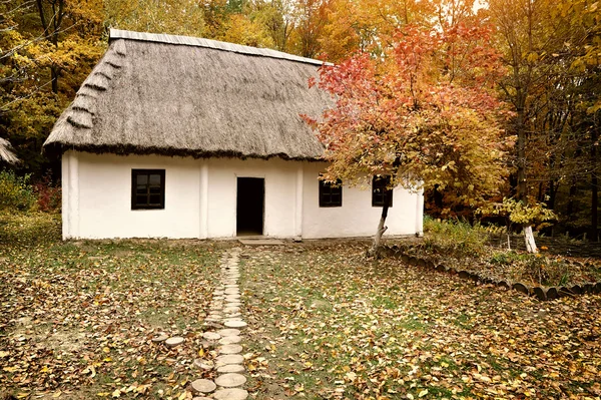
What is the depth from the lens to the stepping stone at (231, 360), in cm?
469.5
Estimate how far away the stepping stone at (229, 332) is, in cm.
548.8
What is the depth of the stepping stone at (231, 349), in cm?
496.5
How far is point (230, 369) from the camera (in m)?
4.477
